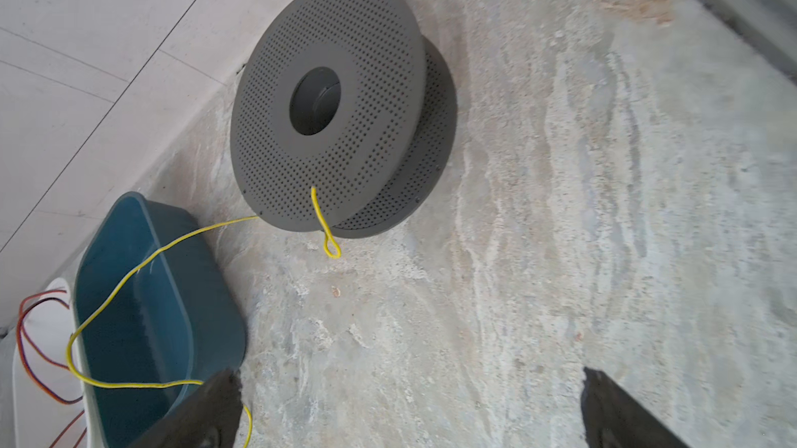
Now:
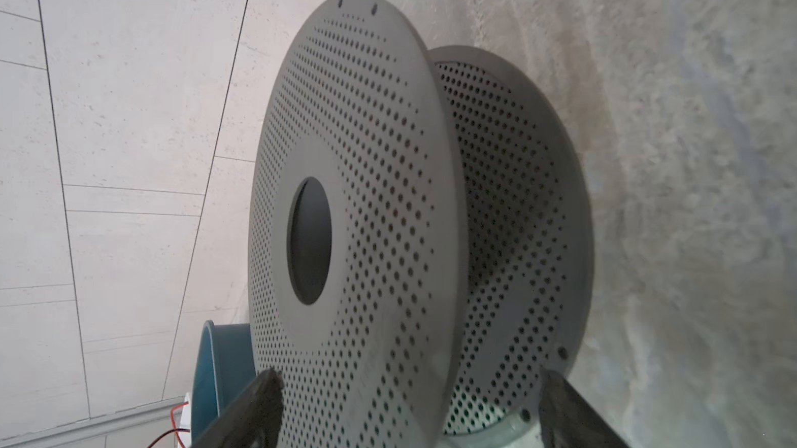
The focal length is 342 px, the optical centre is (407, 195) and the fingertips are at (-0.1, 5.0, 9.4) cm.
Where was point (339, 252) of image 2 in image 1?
[348, 100]
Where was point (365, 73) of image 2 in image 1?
[380, 19]
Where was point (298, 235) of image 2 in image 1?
[296, 103]
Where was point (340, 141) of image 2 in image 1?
[357, 48]
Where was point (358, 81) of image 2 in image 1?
[374, 22]
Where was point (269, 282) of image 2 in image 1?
[267, 130]
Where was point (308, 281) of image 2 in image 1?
[302, 128]
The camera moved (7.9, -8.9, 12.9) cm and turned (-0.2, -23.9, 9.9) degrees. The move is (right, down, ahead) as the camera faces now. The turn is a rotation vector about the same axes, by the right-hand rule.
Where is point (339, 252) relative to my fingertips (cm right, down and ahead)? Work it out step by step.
In image 1: (348, 100)
Lens distortion: small, but non-square pixels can throw off triangulation
Depth by eye ~ 12.9 cm
Right of the camera ~ -2.6 cm
Down from the camera ~ 2.0 cm
From the fingertips = (right, down, depth) - fingertips = (-2.6, 2.0, 12.9) - (-0.1, 5.0, 9.4) = (-2.5, -3.0, 3.5) cm
Would the fingertips close on that exact spot? no
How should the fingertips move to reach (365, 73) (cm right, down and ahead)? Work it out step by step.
In image 1: (380, 19)
Lens distortion: small
Without the rotation = (380, 19) rotated by (0.2, 23.9, -9.9) degrees = (494, 6)
Parallax in x = 494 - 365 = 129 px
Pixels from centre = 494 - 407 = 87 px
Depth = (focal length * move right - pixels from centre * move ahead) / parallax = (342 * 7.9 - 87 * 12.9) / 129 = (2701.8 - 1122.3) / 129 = 1579.5 / 129 = 12.2 cm
Right of the camera ~ -1.5 cm
Down from the camera ~ -4.1 cm
From the fingertips = (right, down, depth) - fingertips = (-1.5, -4.1, 12.2) - (-0.1, 5.0, 9.4) = (-1.4, -9.1, 2.8) cm
Would the fingertips close on that exact spot? no
